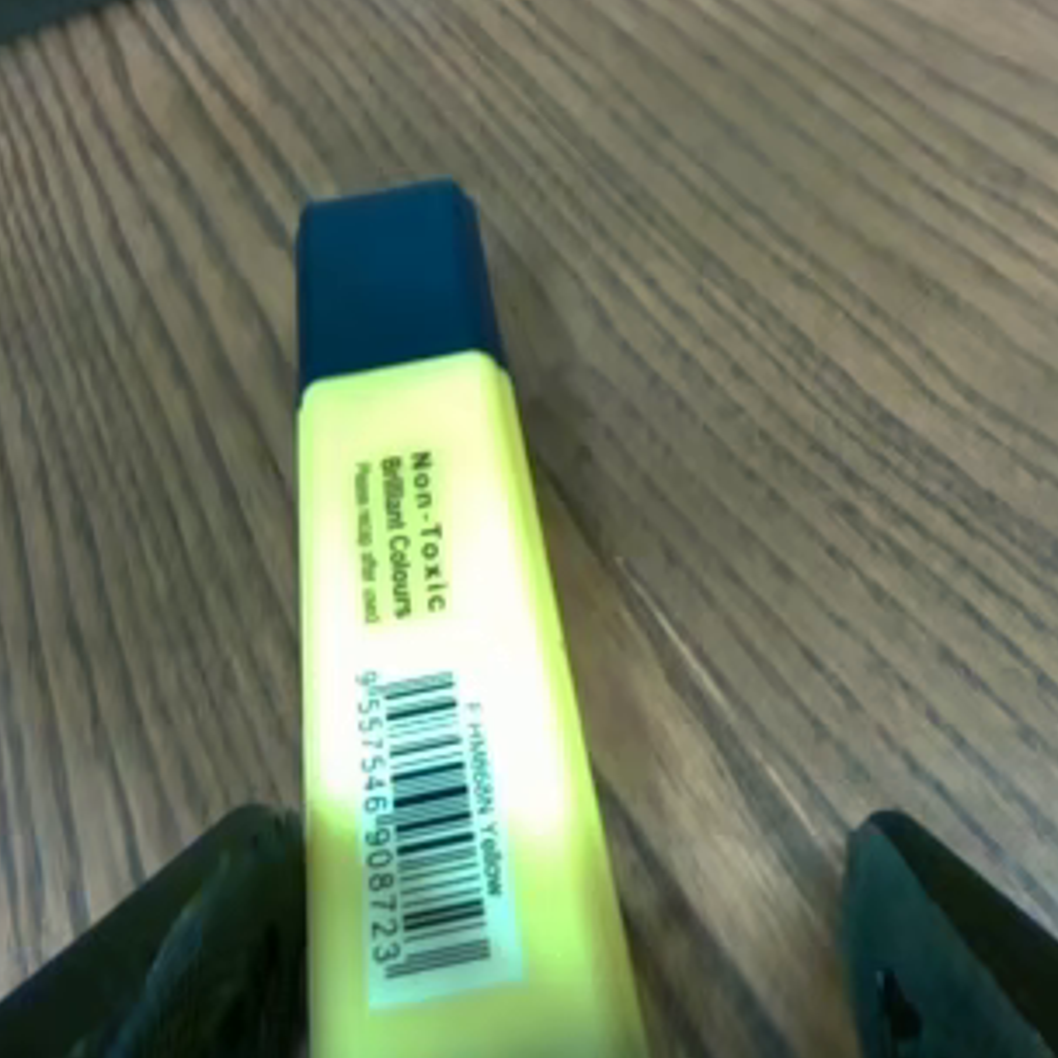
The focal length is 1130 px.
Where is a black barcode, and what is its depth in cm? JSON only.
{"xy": [433, 812], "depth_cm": 9.3}
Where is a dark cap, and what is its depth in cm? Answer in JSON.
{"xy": [395, 283], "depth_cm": 13.6}
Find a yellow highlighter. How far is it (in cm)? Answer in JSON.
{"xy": [471, 986], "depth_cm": 8.4}
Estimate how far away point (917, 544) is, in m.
0.12
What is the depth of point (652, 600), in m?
0.12
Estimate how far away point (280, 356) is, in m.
0.15
